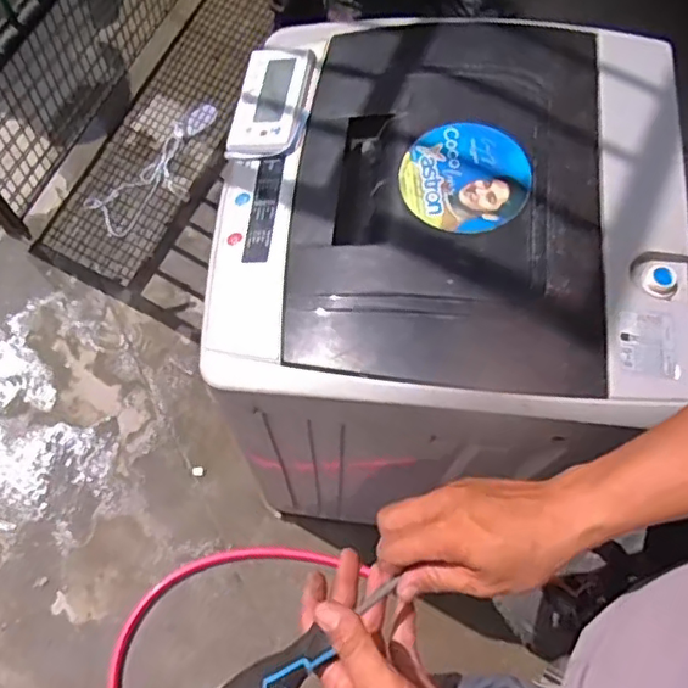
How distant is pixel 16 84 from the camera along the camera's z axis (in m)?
1.434

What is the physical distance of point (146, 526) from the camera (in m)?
1.429

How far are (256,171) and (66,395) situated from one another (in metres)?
0.966

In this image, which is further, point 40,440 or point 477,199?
point 40,440

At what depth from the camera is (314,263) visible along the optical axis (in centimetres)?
69.2

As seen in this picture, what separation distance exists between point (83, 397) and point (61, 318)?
20.3cm

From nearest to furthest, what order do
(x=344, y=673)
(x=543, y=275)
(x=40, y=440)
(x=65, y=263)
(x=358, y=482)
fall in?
1. (x=344, y=673)
2. (x=543, y=275)
3. (x=358, y=482)
4. (x=40, y=440)
5. (x=65, y=263)

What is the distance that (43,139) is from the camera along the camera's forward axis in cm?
157.6

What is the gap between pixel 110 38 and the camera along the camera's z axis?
1.754 m

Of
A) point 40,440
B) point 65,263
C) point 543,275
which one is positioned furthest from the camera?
point 65,263

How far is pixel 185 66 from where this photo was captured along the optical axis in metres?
1.916

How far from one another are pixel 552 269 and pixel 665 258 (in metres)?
0.112

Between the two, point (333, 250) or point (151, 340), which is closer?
point (333, 250)

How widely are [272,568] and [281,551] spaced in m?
0.038

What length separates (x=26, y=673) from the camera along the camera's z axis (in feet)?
4.342

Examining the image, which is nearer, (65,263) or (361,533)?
(361,533)

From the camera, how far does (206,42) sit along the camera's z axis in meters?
1.945

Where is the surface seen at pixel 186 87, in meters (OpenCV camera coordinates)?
(-0.432, -0.707, 1.886)

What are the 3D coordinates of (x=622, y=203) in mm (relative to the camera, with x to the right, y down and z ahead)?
(278, -140, 702)

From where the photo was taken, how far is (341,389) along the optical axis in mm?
640

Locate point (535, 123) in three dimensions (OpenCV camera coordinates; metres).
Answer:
(0.200, -0.231, 0.731)

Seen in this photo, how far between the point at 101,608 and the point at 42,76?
3.730 feet

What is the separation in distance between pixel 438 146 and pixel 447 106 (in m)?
0.053
